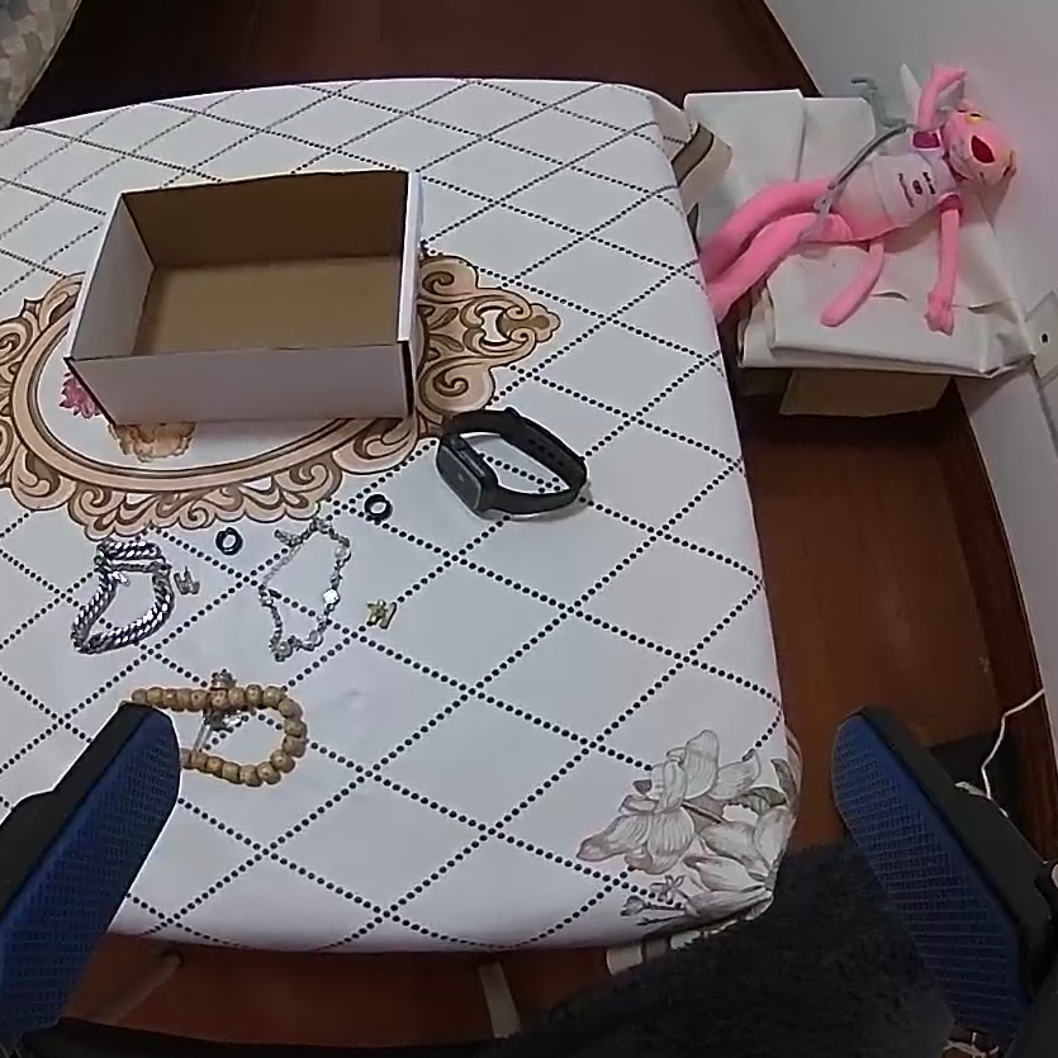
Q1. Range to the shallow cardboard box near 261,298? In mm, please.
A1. 443 mm

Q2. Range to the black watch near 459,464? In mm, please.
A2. 374 mm

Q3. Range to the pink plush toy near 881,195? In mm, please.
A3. 778 mm

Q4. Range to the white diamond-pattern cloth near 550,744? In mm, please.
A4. 353 mm

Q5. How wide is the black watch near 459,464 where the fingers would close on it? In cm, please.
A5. 7.5 cm

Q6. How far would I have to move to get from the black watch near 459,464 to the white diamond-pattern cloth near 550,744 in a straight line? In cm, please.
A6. 14.0 cm

